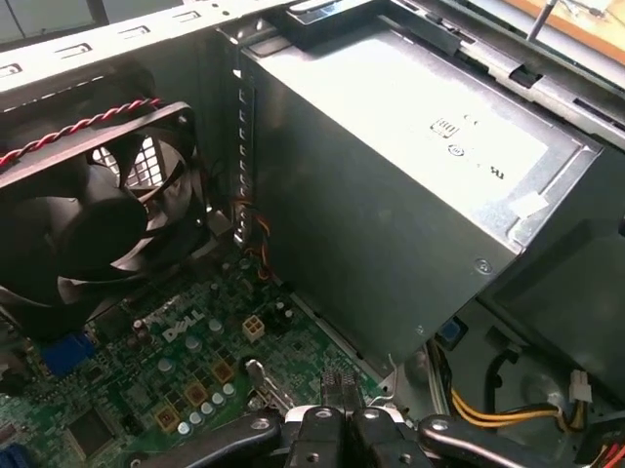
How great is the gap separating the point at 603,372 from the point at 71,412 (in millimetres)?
313

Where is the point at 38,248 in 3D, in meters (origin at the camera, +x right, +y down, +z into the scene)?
(-0.104, 0.003, 0.146)

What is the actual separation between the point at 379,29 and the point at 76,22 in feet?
4.915

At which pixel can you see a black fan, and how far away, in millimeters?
[89, 215], 145 millimeters

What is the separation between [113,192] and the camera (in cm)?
15.0

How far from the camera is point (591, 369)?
0.246 meters

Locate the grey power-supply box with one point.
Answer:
(391, 175)

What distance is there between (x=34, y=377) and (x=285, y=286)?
153 mm

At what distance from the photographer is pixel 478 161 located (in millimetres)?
147

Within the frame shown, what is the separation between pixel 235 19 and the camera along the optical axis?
154mm

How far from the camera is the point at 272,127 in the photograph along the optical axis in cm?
18.2

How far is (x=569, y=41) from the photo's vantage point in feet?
2.972

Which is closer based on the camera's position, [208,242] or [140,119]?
[140,119]

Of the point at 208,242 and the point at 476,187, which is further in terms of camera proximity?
the point at 208,242

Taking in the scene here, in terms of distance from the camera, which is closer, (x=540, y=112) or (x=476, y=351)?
(x=540, y=112)

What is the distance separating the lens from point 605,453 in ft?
0.632

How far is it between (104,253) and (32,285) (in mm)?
30

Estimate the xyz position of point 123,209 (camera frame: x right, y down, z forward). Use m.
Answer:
(-0.076, -0.012, 0.155)

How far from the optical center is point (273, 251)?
261mm
